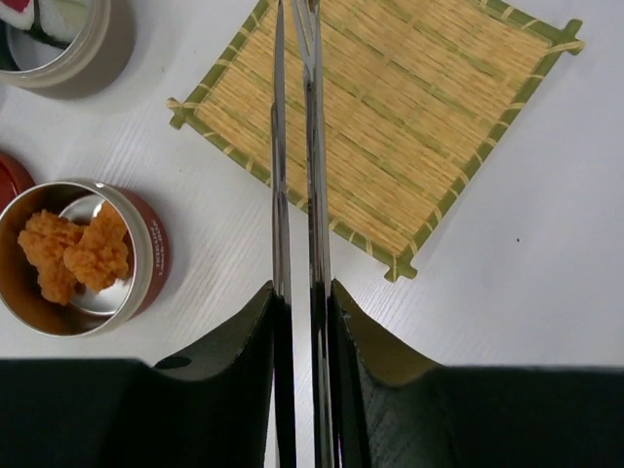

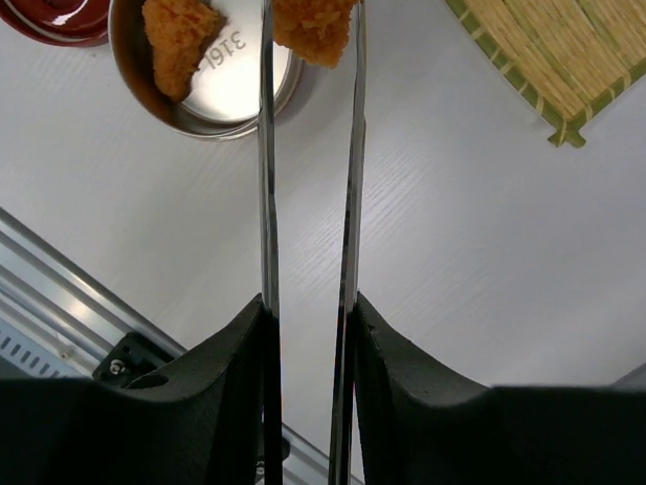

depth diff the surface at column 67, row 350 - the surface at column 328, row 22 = 22.0 centimetres
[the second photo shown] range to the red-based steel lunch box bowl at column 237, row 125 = 29.2 centimetres
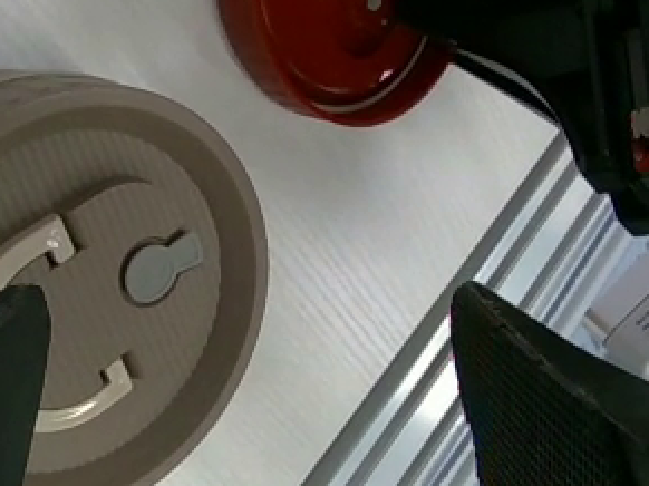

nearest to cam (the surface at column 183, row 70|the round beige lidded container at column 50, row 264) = the round beige lidded container at column 50, row 264
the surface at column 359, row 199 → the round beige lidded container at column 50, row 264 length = 17.8 centimetres
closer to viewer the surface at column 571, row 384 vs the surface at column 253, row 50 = the surface at column 571, row 384
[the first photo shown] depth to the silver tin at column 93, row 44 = 27.0 centimetres
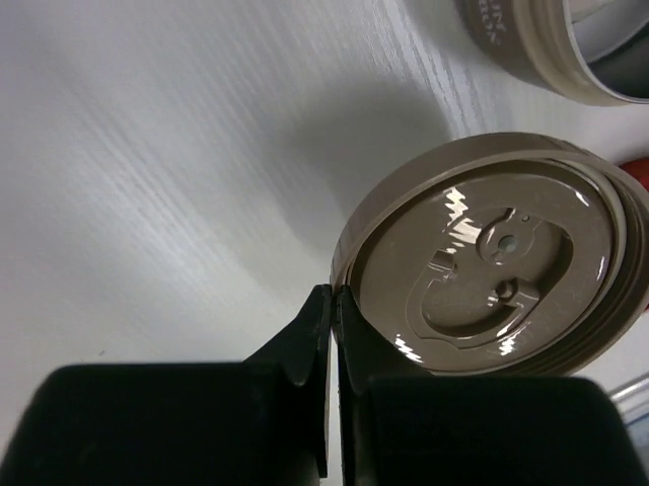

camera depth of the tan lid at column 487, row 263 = 14.8 centimetres
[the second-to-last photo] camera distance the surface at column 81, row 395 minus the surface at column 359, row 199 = -14.3 centimetres
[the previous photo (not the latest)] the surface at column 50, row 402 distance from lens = 21.4 centimetres
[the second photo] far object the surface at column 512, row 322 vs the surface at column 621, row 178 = the surface at column 512, row 322
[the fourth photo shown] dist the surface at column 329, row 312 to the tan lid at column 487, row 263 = 6.9 centimetres
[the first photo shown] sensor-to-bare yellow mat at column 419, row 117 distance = 29.2 centimetres
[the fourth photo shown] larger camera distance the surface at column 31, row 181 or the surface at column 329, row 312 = the surface at column 31, row 181
